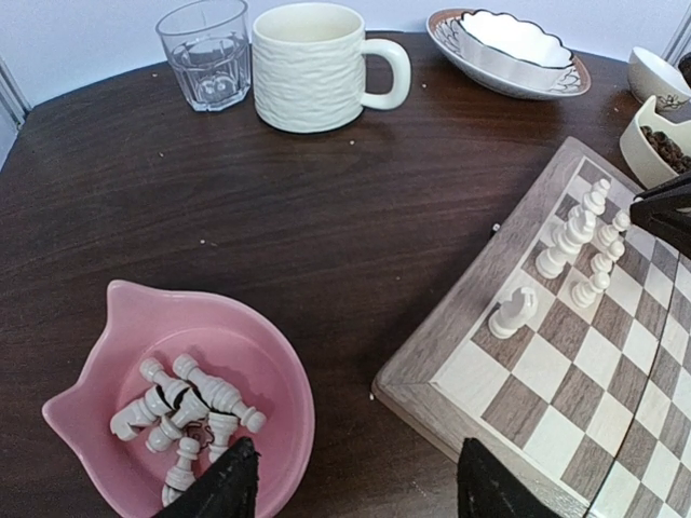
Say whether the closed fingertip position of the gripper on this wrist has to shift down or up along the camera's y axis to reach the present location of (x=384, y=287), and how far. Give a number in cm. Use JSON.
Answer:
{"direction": "up", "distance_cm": 4.2}

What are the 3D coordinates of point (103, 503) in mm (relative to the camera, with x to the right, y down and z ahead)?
(-150, 139, 149)

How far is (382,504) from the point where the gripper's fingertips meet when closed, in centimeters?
10.4

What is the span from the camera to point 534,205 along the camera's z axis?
238 millimetres

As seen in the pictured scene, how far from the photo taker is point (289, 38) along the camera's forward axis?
272 mm

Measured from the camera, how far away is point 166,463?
0.159m

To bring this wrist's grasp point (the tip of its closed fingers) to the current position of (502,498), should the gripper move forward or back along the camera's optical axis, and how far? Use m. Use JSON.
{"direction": "back", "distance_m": 0.032}

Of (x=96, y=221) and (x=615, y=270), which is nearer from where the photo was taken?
(x=615, y=270)

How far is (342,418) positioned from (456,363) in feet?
0.225

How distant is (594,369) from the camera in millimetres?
180

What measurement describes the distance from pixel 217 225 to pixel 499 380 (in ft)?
0.683

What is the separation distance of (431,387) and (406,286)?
0.074 meters

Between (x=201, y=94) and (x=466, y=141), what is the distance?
0.247 m

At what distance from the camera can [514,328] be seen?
176mm

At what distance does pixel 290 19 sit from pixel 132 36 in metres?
0.250

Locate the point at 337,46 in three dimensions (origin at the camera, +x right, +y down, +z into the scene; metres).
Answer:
(-0.013, -0.161, 0.229)

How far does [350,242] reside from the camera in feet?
0.796

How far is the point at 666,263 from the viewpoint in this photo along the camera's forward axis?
221 mm

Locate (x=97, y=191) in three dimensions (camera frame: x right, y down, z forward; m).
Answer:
(-0.225, -0.068, 0.257)

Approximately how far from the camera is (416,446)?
0.598 feet

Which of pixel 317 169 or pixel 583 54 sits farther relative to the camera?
pixel 583 54

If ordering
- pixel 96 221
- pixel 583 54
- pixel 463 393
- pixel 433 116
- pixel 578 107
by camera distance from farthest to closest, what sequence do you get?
pixel 583 54, pixel 578 107, pixel 433 116, pixel 96 221, pixel 463 393

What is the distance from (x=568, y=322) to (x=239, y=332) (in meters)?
0.194

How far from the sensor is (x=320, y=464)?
0.576 feet

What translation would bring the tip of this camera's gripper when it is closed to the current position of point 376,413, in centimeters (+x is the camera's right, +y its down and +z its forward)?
(1.0, 2.7, 9.8)

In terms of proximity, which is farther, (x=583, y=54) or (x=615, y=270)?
(x=583, y=54)

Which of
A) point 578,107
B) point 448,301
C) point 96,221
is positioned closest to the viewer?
point 448,301
